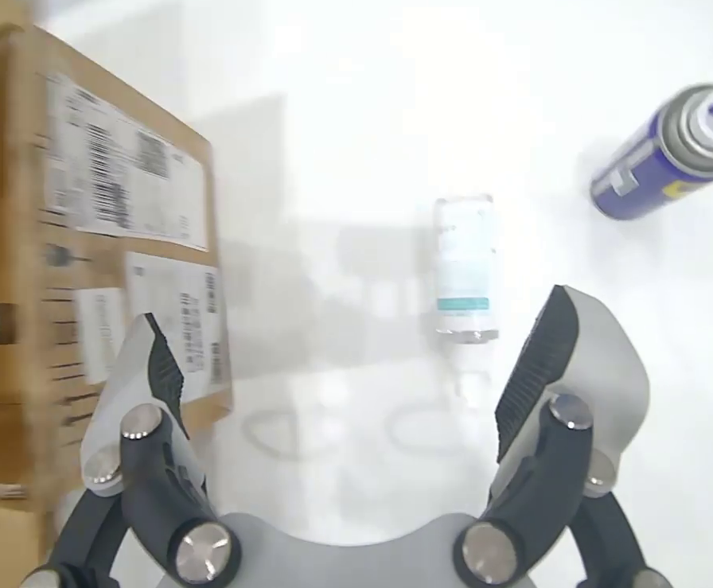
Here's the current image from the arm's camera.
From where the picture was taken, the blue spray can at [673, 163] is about 6 in away.
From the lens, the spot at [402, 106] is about 11 in away.
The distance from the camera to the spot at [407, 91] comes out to 11 in.
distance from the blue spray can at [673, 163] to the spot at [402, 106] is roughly 7 in
